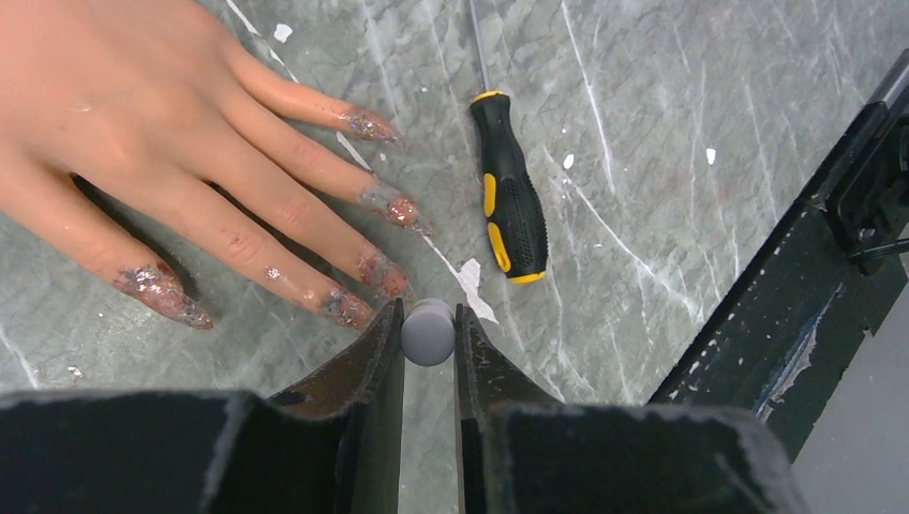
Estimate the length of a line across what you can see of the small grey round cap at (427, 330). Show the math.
Real size ~ 1.9 cm
Opposite edges: (427, 299), (427, 366)
Apparent size = 366 - 299 = 67 px
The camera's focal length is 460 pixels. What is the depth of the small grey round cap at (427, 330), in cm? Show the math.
Depth = focal length * real size / apparent size = 460 * 1.9 / 67 = 13.0 cm
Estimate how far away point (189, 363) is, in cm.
16.8
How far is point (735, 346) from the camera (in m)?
0.287
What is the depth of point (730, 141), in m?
0.285
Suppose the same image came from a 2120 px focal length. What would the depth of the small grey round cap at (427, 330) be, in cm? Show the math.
Depth = focal length * real size / apparent size = 2120 * 1.9 / 67 = 60.1 cm
